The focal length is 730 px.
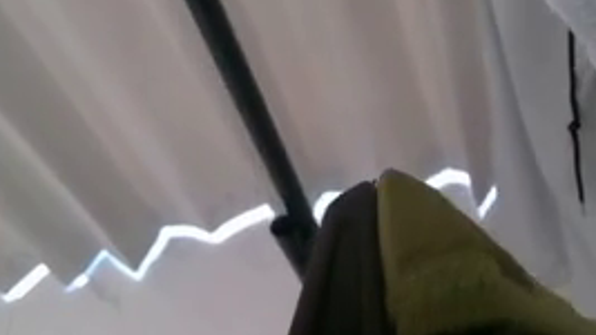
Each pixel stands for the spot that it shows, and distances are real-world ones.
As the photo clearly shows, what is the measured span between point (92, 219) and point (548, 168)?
118.8 cm

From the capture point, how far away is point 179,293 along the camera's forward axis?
1590 millimetres

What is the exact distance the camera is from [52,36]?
1.275 metres

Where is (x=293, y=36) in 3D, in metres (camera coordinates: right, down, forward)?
(-0.006, -0.224, 1.280)

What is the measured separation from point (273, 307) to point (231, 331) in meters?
0.101

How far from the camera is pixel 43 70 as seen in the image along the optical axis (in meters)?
1.325

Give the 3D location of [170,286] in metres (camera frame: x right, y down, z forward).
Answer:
(-0.282, 0.270, 1.614)

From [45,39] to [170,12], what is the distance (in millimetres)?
230

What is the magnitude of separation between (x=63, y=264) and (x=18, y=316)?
0.512 ft

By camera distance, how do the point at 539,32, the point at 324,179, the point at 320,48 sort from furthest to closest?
the point at 324,179 → the point at 320,48 → the point at 539,32

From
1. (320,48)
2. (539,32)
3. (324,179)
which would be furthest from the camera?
(324,179)

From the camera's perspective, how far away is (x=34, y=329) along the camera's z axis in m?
1.644

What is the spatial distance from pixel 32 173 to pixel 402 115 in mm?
759

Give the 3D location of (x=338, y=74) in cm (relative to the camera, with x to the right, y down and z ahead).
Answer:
(7.5, -16.6, 133.7)

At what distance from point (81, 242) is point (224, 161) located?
421mm

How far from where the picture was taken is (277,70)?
4.388 feet

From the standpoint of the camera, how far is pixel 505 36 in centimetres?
55.7

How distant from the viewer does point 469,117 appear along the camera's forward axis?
1.377 meters

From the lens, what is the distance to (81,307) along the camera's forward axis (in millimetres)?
1652

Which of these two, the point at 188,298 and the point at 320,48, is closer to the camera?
the point at 320,48

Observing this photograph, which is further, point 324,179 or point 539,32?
point 324,179

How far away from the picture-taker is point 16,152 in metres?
1.455
